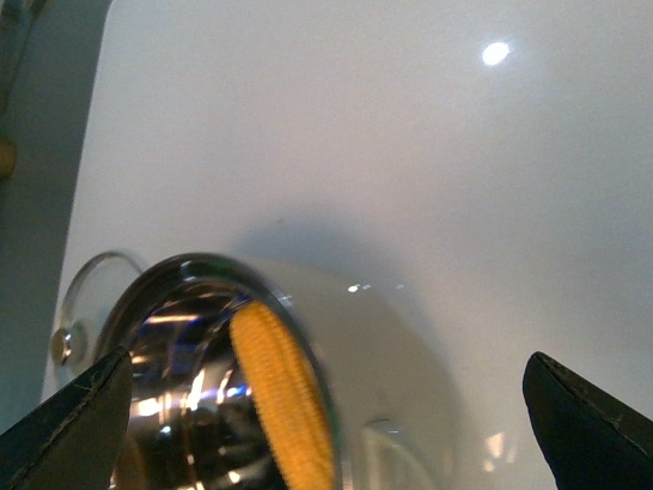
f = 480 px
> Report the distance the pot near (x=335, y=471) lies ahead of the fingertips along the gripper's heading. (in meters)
About 0.069 m.
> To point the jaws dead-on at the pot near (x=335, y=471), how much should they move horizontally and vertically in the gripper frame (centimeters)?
Shift 1.4 cm right and 13.0 cm down.
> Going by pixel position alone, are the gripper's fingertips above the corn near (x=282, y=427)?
Yes.
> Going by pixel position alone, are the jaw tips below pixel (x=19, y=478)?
No.
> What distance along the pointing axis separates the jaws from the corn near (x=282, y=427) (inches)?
5.1 in forward.
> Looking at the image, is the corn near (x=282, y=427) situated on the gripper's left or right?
Left, as far as I can tell.
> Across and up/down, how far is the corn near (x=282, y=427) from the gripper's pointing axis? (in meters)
Go 0.012 m left and 0.169 m down.
